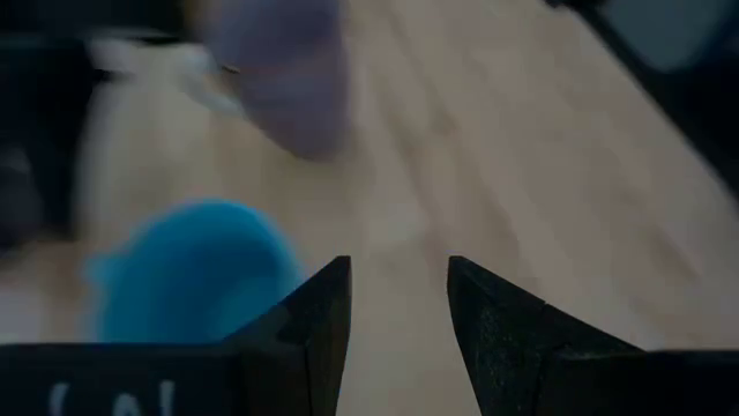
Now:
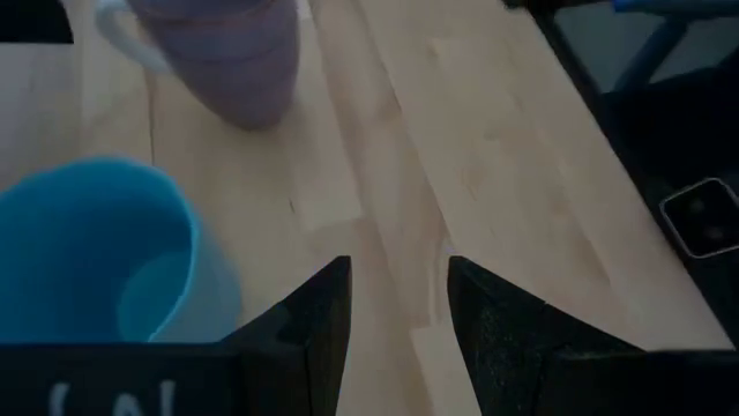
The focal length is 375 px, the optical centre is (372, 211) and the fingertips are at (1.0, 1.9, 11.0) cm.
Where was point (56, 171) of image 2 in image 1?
[173, 215]
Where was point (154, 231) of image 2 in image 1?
[247, 258]
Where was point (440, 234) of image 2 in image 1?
[507, 240]
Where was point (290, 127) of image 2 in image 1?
[349, 152]
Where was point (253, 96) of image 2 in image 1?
[317, 129]
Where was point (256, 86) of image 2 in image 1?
[320, 119]
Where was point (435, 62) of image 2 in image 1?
[481, 72]
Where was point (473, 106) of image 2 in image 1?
[527, 112]
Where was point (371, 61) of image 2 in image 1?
[418, 80]
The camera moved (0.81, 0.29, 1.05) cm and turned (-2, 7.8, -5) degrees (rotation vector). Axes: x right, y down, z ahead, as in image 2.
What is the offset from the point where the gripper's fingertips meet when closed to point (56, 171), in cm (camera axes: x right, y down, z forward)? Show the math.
Match in image 1: (173, 215)
Lens distortion: too large to triangulate
Depth by eye ≈ 14.8 cm
Right of the camera ≈ -12.7 cm
Down from the camera ≈ -1.6 cm
Offset = (right, down, depth) - fingertips = (-12.7, -1.6, 14.8) - (1.0, 1.9, 11.0) = (-13.7, -3.5, 3.8) cm
Between the fingers? no
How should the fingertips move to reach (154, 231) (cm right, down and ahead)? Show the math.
Match in image 1: (247, 258)
Lens distortion: small, but the point shifts too little to triangulate reliably
Depth by eye ≈ 20.6 cm
Right of the camera = (x - centre x) × depth / focal length = (154 - 372) × 20.6 / 375 = -12.0 cm
Down from the camera = (y - centre y) × depth / focal length = (231 - 211) × 20.6 / 375 = 1.1 cm
Offset = (right, down, depth) - fingertips = (-12.0, 1.1, 20.6) - (1.0, 1.9, 11.0) = (-13.0, -0.8, 9.6) cm
Between the fingers? no
